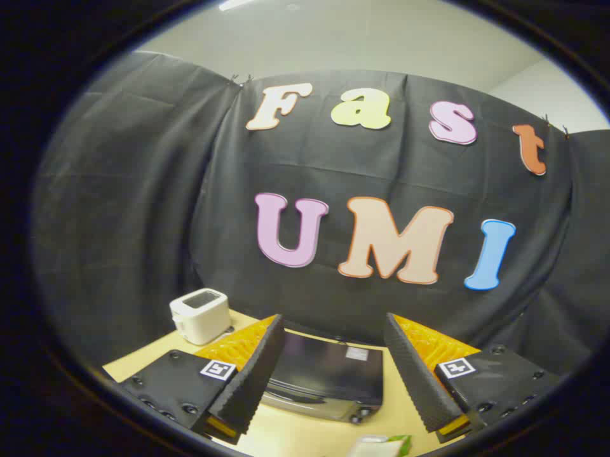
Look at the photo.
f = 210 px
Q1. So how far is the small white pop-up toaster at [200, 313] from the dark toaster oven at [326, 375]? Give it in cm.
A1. I'd say 43.5 centimeters.

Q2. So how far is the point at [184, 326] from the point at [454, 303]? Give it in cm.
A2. I'd say 94.8 centimeters.

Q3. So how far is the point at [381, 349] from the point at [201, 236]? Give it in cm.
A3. I'd say 98.5 centimeters.

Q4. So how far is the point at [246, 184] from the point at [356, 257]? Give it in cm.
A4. I'd say 55.0 centimeters.

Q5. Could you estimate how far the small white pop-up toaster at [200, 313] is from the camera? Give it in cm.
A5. Its depth is about 54.7 centimeters.

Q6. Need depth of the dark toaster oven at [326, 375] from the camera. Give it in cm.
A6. Roughly 32.7 centimeters.

